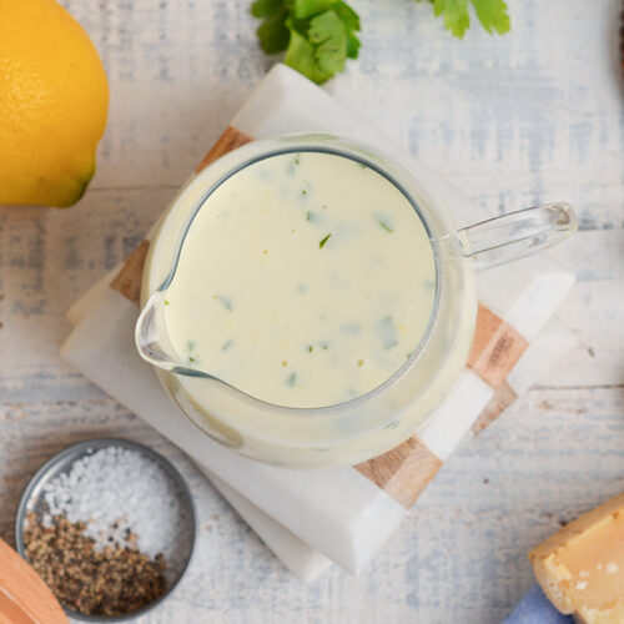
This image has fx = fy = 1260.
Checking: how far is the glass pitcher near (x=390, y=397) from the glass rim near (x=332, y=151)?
6.2 cm
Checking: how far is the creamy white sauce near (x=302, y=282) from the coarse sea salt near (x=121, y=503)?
12.5 cm
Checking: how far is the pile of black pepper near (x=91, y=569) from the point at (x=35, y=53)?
15.7 cm
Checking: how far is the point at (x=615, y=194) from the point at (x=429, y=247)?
12.6 cm
